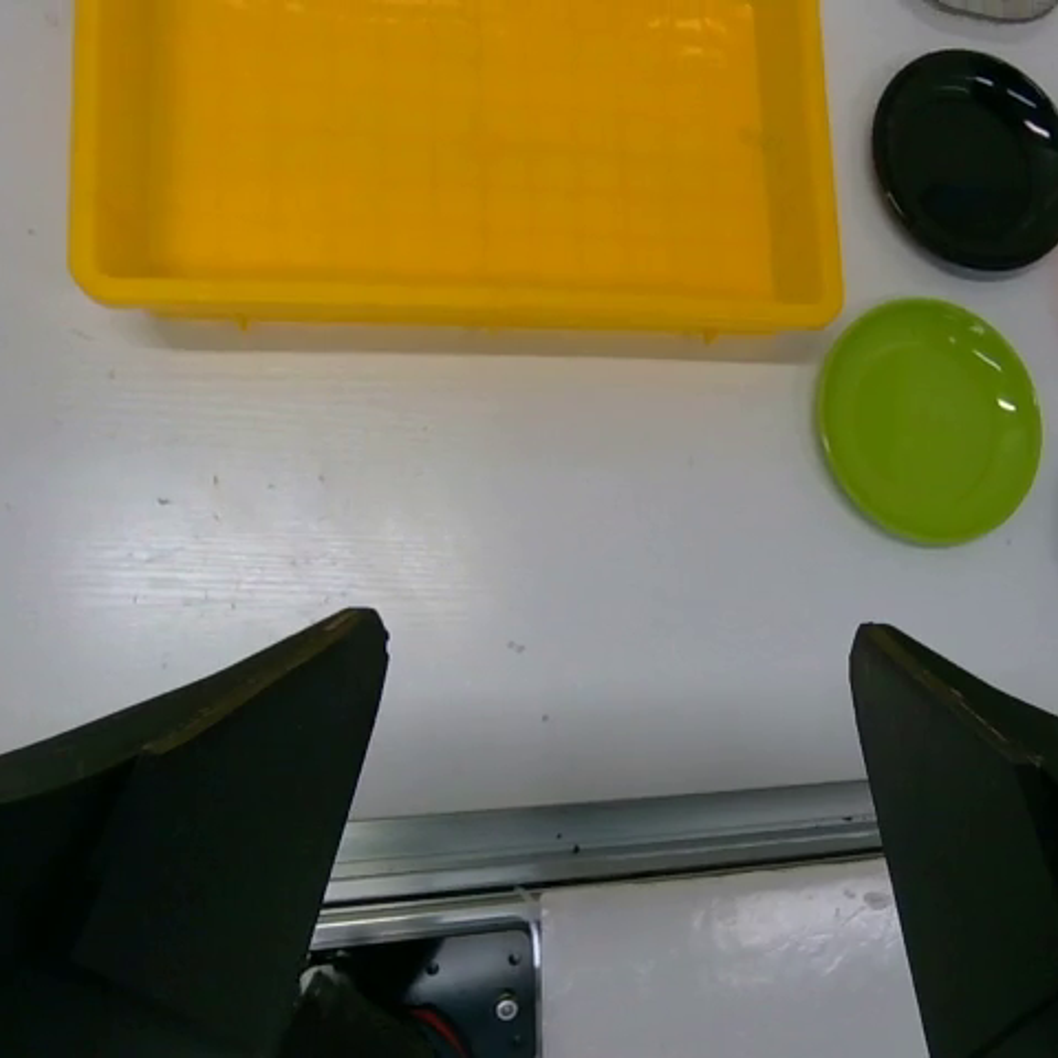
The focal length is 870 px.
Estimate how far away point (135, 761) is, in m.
0.08
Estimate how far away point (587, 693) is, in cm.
46.5
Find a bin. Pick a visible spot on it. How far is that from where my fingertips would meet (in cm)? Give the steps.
Where the fingertips would meet: pixel (612, 634), depth: about 14.9 cm
Bin: pixel (450, 298), depth: about 41.2 cm
Forward = object depth - fingertip depth = 41.2 - 14.9 = 26.3 cm
Right of the fingertips: about -8.8 cm
Down from the fingertips: about -13.0 cm
Total distance = sqrt(forward^2 + right^2 + down^2) = sqrt(26.3^2 + (-8.8)^2 + (-13.0)^2) = 30.6 cm
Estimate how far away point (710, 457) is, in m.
0.50
